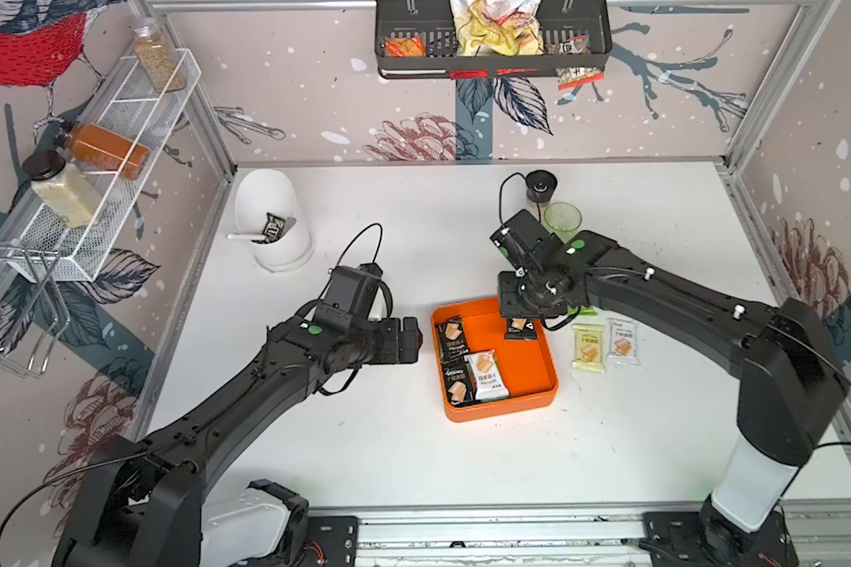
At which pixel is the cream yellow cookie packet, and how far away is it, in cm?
(589, 355), 91.4 cm
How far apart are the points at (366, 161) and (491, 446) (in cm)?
70.2
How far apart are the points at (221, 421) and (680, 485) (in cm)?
67.6
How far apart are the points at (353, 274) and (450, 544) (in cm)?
42.2
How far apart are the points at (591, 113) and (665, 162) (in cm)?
20.6
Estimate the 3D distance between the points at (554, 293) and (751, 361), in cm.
22.4
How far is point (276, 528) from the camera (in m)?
0.622
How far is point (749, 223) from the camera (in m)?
1.142
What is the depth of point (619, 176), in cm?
121.2
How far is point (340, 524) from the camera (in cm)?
75.9
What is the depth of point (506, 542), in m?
0.760
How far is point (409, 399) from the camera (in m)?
0.880
